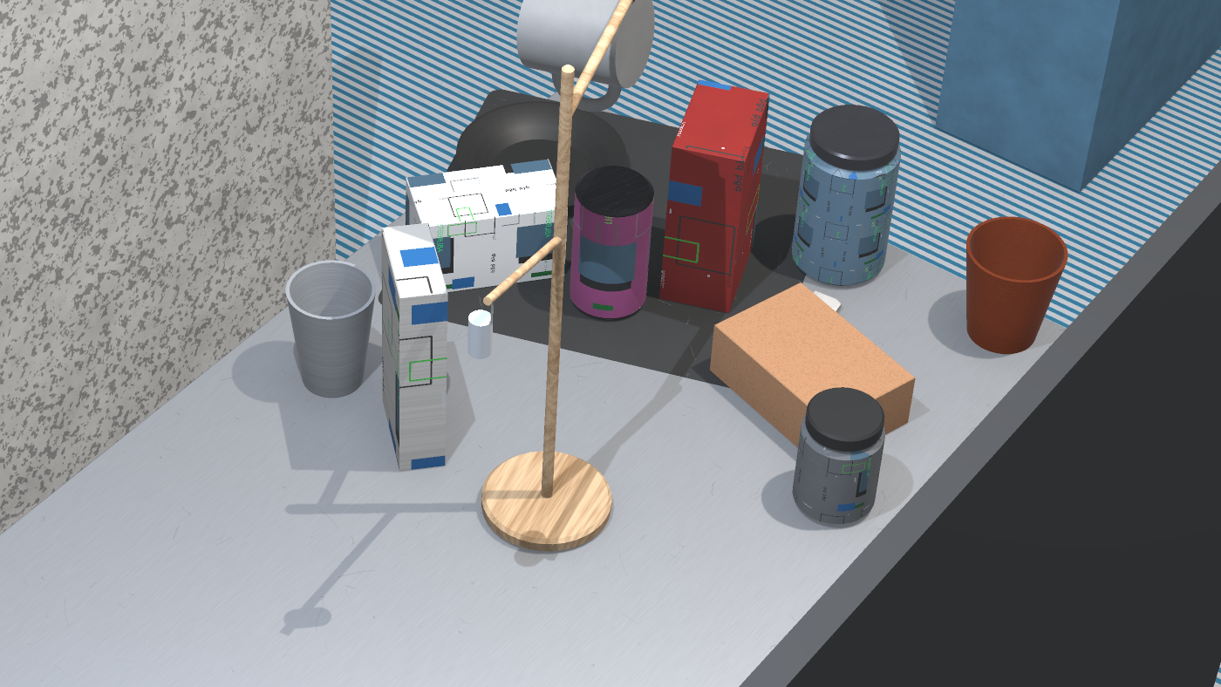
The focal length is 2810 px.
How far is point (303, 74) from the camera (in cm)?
280.9
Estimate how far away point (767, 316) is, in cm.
233.8
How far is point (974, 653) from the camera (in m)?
1.808
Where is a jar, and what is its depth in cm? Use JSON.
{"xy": [846, 194], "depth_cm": 237.5}
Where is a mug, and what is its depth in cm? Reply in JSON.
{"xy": [577, 37], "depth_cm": 203.6}
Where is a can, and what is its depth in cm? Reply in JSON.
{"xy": [610, 241], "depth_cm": 233.9}
